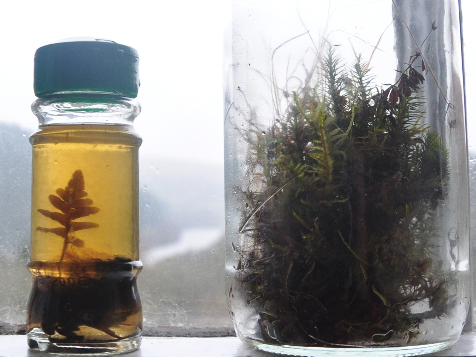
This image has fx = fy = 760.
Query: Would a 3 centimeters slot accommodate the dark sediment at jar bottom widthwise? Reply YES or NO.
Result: NO
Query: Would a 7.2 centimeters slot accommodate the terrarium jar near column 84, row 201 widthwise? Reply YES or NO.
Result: YES
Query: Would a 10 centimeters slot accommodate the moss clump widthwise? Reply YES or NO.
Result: YES
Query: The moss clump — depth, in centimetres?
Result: About 26 centimeters.
